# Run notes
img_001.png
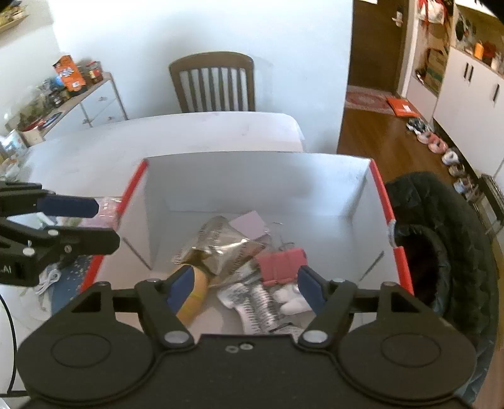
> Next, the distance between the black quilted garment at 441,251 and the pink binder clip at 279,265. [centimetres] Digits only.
26.6
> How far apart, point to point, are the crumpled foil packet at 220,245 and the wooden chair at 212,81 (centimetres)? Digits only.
107.8
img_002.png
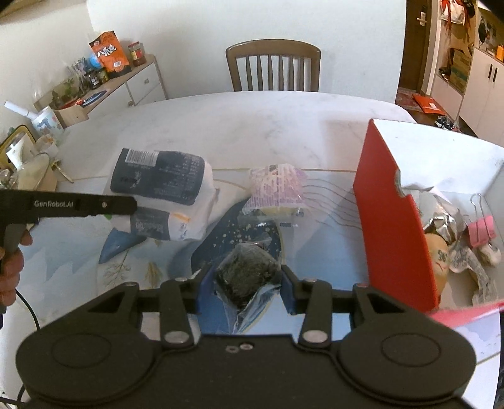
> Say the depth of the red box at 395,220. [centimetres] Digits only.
17.1
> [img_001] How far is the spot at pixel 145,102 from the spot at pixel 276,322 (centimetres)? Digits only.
138.9
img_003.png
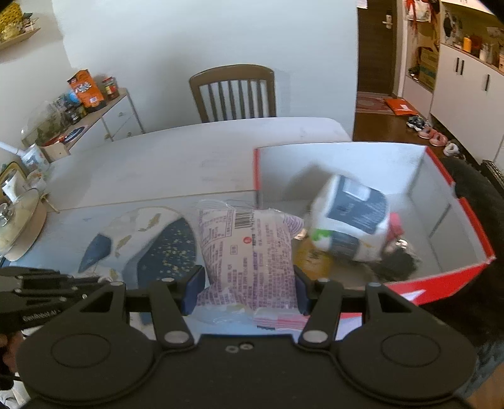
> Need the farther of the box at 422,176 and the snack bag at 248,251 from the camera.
box
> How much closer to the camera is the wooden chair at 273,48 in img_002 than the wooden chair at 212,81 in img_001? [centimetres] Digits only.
17.1
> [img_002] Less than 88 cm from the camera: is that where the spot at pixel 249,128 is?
Yep
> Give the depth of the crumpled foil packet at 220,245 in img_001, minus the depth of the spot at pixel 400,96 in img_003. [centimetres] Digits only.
-193.1
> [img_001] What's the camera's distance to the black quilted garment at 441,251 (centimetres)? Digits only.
26.7
